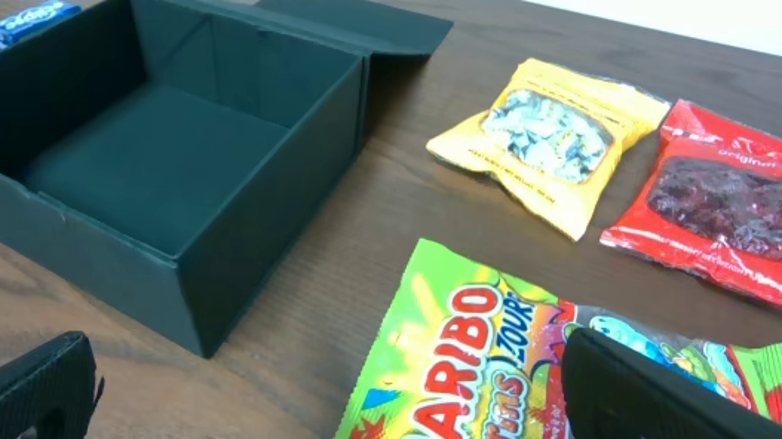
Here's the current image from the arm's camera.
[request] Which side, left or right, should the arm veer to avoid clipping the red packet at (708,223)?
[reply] left
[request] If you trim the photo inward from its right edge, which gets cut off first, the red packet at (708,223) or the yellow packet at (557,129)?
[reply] the red packet
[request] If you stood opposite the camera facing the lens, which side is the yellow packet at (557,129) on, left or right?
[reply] left
